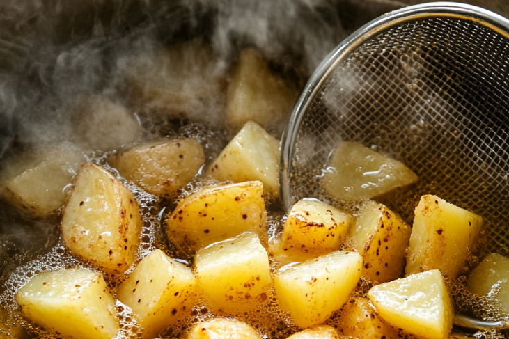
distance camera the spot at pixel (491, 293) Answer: approx. 0.41 metres
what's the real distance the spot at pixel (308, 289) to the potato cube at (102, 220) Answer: approx. 0.08 metres
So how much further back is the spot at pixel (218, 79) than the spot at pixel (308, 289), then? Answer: approx. 0.08 metres
